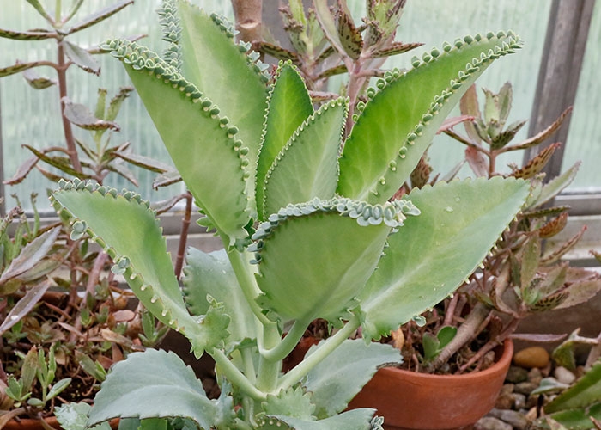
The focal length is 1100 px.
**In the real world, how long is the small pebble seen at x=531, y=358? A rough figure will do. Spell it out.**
four centimetres

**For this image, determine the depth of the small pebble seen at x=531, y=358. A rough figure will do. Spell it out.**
one hundred twenty-three centimetres

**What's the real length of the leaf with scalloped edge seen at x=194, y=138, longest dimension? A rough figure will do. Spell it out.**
fourteen centimetres

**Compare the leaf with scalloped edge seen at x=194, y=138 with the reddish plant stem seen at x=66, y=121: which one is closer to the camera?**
the leaf with scalloped edge

